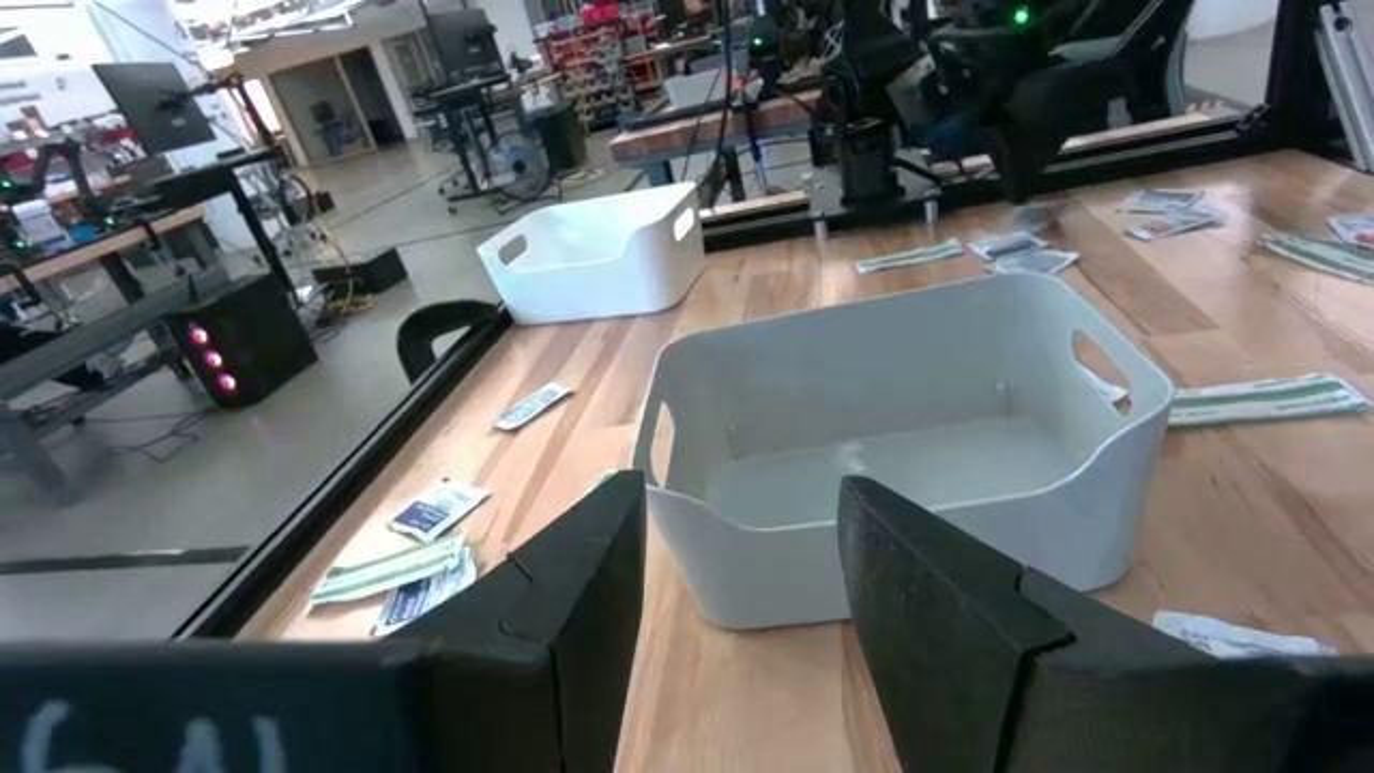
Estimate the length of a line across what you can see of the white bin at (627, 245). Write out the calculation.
Physical span ≈ 20.6 cm
Edge pixels: (493, 278), (702, 241)
Span in the image = sqrt((702 - 493)^2 + (278 - 241)^2) = 212 px
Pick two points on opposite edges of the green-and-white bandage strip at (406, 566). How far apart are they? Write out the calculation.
Physical span ≈ 8.9 cm
Edge pixels: (313, 592), (460, 552)
Span in the image = sqrt((460 - 313)^2 + (592 - 552)^2) = 152 px
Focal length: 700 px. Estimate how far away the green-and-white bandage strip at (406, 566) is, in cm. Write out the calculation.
Distance from the camera = focal length * physical span / span in the image = 700 * 8.9 / 152 = 41.0 cm
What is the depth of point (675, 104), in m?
1.401
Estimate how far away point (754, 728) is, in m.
0.256
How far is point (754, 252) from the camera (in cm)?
72.3
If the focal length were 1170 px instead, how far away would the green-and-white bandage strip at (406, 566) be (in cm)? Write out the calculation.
Distance from the camera = focal length * physical span / span in the image = 1170 * 8.9 / 152 = 68.5 cm
